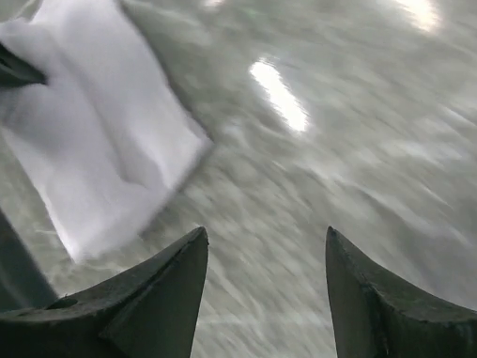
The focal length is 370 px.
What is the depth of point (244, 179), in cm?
25.3
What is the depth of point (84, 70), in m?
0.288
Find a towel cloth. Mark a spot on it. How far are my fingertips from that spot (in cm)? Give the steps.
Where the fingertips would meet: at (264, 237), depth ≈ 14.9 cm
Towel cloth: at (104, 141), depth ≈ 28.2 cm
Forward = object depth − fingertip depth = 28.2 − 14.9 = 13.3 cm
Right of the fingertips ≈ -12.8 cm
Down from the fingertips ≈ -5.7 cm
Straight-line distance = √(forward² + right² + down²) = √(13.3² + (-12.8)² + (-5.7)²) = 19.3 cm
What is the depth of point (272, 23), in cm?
21.8
